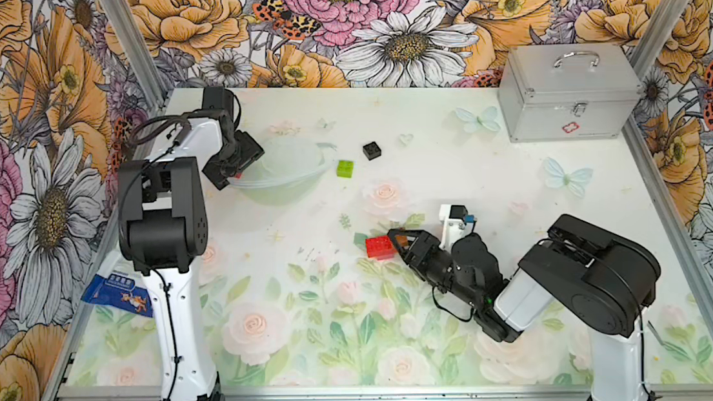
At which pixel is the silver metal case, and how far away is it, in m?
(568, 92), 1.053 m
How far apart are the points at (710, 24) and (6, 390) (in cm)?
139.5
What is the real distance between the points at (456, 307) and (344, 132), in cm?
49.4
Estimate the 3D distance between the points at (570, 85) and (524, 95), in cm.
10.2
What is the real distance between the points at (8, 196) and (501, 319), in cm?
77.9
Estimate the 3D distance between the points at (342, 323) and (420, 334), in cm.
13.9
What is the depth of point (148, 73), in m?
1.199
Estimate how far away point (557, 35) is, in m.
1.154
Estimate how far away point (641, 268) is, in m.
0.537
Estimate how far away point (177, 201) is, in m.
0.602
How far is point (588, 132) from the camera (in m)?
1.130
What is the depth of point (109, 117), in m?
1.064
